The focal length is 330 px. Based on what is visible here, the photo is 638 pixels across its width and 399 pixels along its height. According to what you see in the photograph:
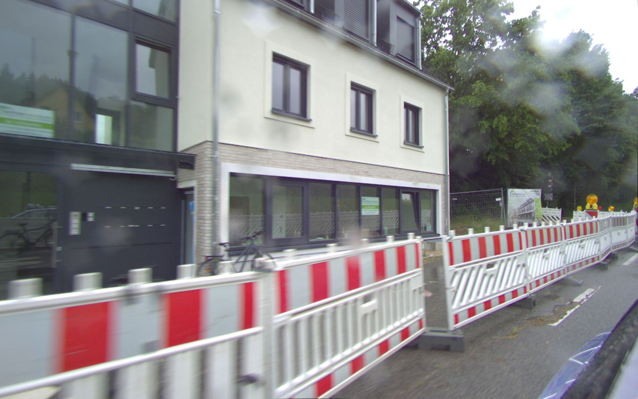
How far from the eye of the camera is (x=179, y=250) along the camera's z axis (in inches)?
296

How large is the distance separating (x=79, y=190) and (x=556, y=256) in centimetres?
884

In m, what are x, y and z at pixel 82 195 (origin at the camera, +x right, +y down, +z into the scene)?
(-4.47, 0.00, 6.35)

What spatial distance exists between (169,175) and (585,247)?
8.92m

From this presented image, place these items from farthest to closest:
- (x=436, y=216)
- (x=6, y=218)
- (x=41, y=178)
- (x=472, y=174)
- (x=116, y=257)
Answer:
(x=472, y=174), (x=436, y=216), (x=6, y=218), (x=41, y=178), (x=116, y=257)

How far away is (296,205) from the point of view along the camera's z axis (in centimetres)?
1434

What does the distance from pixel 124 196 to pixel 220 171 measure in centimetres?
221

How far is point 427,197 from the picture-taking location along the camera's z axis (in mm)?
12295

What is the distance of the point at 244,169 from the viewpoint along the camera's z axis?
674 centimetres

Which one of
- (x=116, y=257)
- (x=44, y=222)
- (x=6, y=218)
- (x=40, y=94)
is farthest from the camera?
(x=6, y=218)

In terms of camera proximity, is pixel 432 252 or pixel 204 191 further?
pixel 432 252

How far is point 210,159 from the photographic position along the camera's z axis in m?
6.28

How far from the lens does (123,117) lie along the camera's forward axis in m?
6.79

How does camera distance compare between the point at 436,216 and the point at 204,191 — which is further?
the point at 436,216

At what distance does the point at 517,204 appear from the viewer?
14931 millimetres

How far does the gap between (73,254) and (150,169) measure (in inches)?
82.5

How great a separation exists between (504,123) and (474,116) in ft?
8.20

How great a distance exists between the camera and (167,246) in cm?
735

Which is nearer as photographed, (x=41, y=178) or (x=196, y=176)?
(x=196, y=176)

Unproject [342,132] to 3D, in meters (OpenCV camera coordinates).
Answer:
(0.72, -1.61, 8.67)

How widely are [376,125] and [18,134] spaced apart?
7.87 meters

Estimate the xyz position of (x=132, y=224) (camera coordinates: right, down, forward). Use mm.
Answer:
(-3827, 590, 6911)

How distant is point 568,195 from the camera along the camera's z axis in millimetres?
27445
